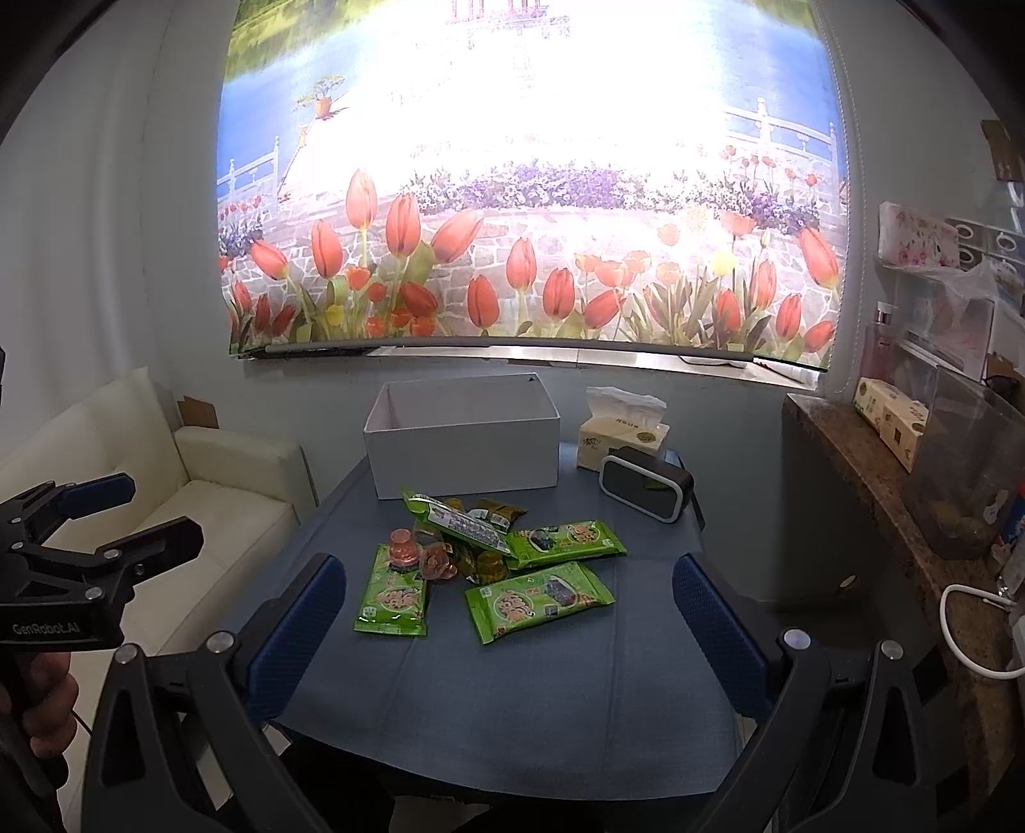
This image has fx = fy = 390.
Query: Holding which one near the lens would still let the robot see more of the scene, the green packet at x=517, y=603 or the white box at x=467, y=435?
Result: The green packet
Query: If the green packet at x=517, y=603 were moved to exactly where the cream tissue pack is, would it look bigger in the photo?
Result: No
Query: Would the green packet at x=517, y=603 take up less of the picture if it were relocated to the cream tissue pack's position?
Result: Yes
Query: Would a sleeve tailored to the green packet at x=517, y=603 be too loose on the white box at x=467, y=435?
Result: No
